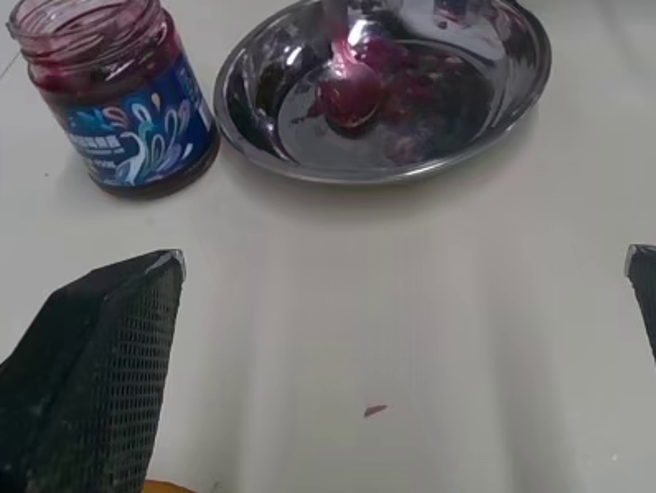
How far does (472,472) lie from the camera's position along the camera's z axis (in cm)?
17.9

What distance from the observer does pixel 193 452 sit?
19.9cm

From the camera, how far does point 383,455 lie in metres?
0.19

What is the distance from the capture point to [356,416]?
0.20m

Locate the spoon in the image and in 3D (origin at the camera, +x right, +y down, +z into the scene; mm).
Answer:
(333, 37), at (3, -96, 295)

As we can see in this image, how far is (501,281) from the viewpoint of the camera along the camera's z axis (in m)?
0.21

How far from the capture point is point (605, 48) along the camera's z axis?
0.28 meters

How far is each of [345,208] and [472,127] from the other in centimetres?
6.1

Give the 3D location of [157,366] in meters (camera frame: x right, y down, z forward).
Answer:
(-0.024, 0.017, 0.092)

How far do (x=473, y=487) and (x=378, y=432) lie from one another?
31mm

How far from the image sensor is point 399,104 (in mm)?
273

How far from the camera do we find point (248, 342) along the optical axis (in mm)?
220

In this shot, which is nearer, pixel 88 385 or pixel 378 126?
pixel 88 385

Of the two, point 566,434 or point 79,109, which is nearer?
point 566,434

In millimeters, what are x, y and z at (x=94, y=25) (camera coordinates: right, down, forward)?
(-80, -76, 222)

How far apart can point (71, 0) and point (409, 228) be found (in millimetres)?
145

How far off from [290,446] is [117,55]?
142 mm

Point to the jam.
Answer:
(350, 104)

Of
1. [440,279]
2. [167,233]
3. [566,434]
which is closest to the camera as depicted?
[566,434]
